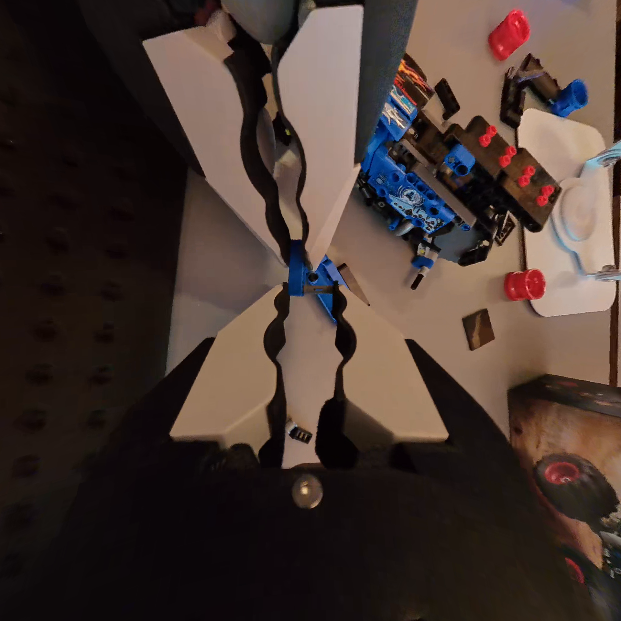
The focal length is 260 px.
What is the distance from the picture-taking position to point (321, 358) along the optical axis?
197 millimetres

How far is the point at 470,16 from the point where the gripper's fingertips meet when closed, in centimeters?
33.8

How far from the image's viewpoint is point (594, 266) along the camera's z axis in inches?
12.31

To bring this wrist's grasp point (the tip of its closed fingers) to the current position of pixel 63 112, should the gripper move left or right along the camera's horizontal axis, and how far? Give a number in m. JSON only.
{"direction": "left", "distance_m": 0.124}

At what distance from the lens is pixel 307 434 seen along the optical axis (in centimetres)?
18.6

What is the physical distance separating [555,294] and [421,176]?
25.2 centimetres

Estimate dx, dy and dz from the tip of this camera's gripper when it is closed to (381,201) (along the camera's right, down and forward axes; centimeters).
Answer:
(5.1, -6.4, 3.6)

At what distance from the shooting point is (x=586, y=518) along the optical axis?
210 mm

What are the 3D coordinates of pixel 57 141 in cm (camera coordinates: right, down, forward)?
(-12.5, -8.4, 12.9)

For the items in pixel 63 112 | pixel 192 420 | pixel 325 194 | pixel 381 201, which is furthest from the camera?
pixel 381 201

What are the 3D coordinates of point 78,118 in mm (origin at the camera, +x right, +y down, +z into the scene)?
(-118, -97, 132)

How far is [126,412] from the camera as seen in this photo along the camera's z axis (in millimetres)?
137

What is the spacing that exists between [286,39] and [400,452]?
4.82 inches

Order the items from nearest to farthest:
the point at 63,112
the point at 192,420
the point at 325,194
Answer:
the point at 192,420
the point at 325,194
the point at 63,112

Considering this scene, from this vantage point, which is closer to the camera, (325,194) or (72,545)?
(72,545)

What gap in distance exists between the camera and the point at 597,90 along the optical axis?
0.336 metres

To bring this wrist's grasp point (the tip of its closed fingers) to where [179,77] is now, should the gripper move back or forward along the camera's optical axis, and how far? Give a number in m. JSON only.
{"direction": "back", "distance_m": 0.071}

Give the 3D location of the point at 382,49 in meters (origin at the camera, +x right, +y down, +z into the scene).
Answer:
(0.020, -0.073, 0.073)

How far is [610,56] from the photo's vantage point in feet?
1.141

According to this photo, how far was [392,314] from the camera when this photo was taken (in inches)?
8.65

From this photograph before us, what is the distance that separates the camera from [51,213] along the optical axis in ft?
0.418

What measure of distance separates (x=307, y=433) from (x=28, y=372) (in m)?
0.157

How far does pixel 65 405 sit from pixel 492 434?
17.7cm

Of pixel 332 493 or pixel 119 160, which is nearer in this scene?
pixel 332 493

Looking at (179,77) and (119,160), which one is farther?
(119,160)

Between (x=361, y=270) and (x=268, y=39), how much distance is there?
5.83 inches

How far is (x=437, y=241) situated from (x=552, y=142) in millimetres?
233
